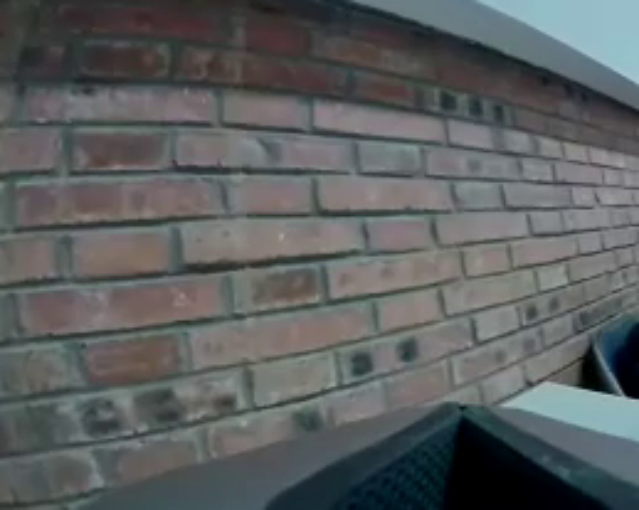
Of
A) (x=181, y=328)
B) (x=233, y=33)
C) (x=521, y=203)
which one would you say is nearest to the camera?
(x=181, y=328)

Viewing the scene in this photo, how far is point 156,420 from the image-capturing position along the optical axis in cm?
43.1

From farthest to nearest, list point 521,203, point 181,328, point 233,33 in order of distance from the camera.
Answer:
point 521,203 > point 233,33 > point 181,328

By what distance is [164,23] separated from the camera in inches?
18.00

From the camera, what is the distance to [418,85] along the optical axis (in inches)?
23.06

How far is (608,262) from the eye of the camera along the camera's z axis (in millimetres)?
759

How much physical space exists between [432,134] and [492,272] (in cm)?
26.9

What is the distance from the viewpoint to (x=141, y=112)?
1.474 feet

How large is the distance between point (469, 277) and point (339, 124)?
329mm

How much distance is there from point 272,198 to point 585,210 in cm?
73.4

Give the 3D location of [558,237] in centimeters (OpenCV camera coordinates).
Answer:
(50.7, -3.3, 68.7)

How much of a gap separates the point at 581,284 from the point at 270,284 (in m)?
0.684

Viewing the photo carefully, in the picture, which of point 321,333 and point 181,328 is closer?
point 181,328

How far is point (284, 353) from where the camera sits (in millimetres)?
486

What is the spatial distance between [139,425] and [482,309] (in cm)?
52.7

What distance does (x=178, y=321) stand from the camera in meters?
0.451

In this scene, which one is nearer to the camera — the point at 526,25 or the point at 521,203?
the point at 526,25

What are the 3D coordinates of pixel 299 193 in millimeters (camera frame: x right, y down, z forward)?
(-28, -82, 509)

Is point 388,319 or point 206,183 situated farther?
point 388,319

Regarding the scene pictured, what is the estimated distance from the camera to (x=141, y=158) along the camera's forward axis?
44.8cm

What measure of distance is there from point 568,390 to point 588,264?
1.101 feet

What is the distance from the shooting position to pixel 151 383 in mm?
434

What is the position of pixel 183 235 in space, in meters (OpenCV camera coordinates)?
(-0.161, -0.022, 0.460)
